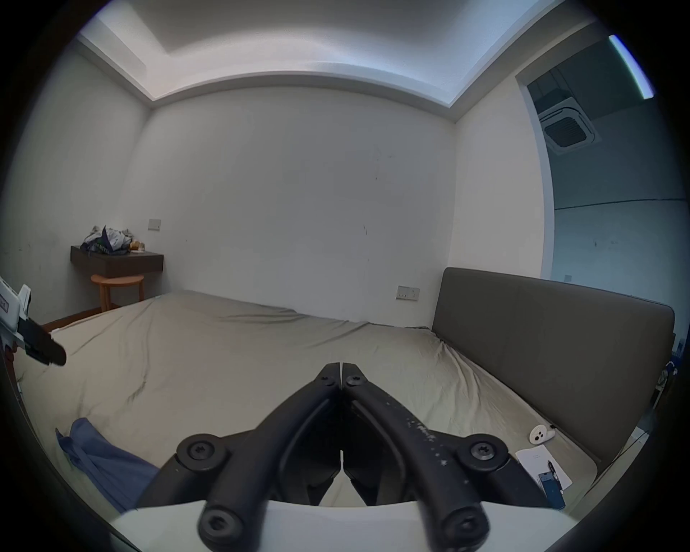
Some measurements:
### What is the distance between the camera and point (265, 304)?
Around 1.38 metres

### Which of these is closer to the viewer: point (264, 123) or point (178, 352)?
Point (178, 352)

### Where along the depth axis is point (328, 296), counting from the camera?
Around 1.42 metres

### For this image, determine the depth of point (303, 204).
Around 1.34 metres

### I'd like the distance from the camera to point (269, 173).
Around 1.29 metres

### If I'm looking through this camera, how far away is point (442, 159)?
Around 1.38 metres

### In three-dimensional space, how far apart are point (442, 159) and point (178, 352)?
Around 2.06 metres

